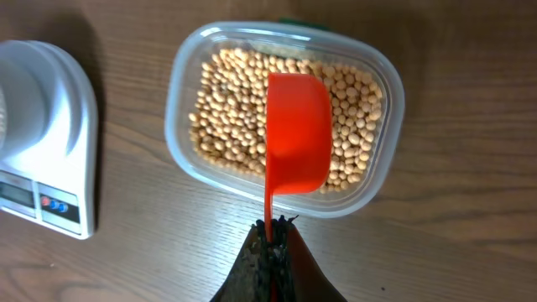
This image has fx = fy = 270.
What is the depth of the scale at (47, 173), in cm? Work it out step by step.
Physical size ≈ 22.2 cm
Edge pixels: (48, 44), (48, 227)
Apparent size = 227 − 44 = 183 px
Distance from the camera = focal length × physical size ÷ apparent size = 270 × 22.2 ÷ 183 = 32.8 cm
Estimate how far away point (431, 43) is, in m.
0.214
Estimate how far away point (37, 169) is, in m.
0.313
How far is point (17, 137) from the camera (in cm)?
25.8
